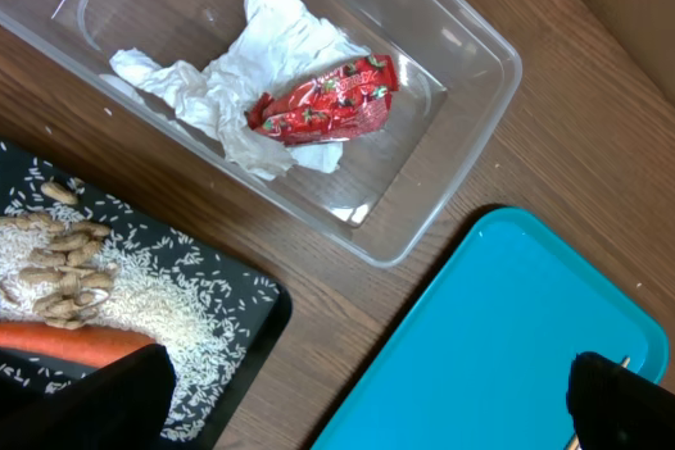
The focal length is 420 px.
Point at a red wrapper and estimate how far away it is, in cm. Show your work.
Position in the image: (335, 108)
Opposite edges: (261, 133), (397, 84)
Size in pixels = √((397 - 261)² + (133 - 84)²) = 145 px
True size ≈ 11.2 cm
Distance from the camera = focal length × true size / size in pixels = 420 × 11.2 / 145 = 32.4 cm
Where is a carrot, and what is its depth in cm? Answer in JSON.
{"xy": [93, 346], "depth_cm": 32.0}
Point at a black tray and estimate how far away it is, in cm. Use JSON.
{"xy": [263, 319], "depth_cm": 36.9}
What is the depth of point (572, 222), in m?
0.440
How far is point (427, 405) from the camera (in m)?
0.421
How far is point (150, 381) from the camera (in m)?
0.086
